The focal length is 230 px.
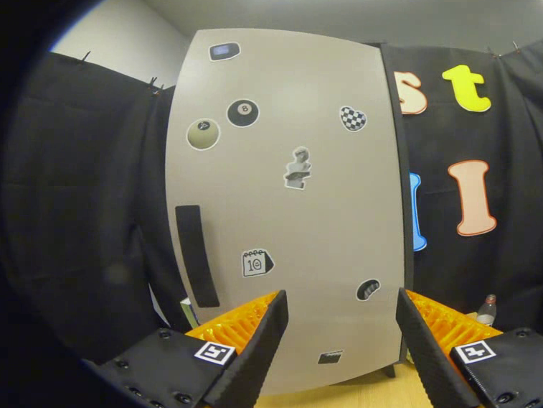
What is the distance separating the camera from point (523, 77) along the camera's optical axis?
397mm

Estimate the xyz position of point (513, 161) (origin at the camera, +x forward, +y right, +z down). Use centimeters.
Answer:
(51.2, 87.4, -19.3)

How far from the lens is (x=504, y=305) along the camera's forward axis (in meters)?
0.497

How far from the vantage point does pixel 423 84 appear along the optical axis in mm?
673

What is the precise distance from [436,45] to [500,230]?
3.270 feet

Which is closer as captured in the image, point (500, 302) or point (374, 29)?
point (500, 302)

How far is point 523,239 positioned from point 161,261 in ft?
4.945

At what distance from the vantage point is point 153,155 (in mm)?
961

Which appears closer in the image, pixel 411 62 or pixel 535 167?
pixel 535 167

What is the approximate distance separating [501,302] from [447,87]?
105.8 cm

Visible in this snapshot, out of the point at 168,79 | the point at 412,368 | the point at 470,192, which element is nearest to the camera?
the point at 412,368

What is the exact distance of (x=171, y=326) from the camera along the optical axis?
933 millimetres

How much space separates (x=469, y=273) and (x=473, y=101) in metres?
0.797

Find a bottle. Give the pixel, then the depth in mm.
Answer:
(488, 309), 377 mm

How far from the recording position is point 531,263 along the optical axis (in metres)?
0.448

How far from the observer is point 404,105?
0.705 meters

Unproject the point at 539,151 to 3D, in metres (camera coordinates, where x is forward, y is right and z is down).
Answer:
(0.426, 0.995, -0.245)

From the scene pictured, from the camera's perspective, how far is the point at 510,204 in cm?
52.2
